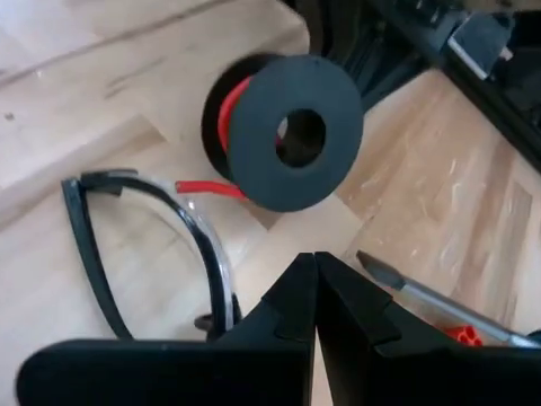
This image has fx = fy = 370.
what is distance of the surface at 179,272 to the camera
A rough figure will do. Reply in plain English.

The camera is 6 inches from the surface at 179,272.

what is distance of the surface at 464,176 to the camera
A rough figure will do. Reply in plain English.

The camera is 12 inches from the surface at 464,176.

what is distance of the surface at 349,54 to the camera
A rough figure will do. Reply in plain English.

The camera is 6 inches from the surface at 349,54.

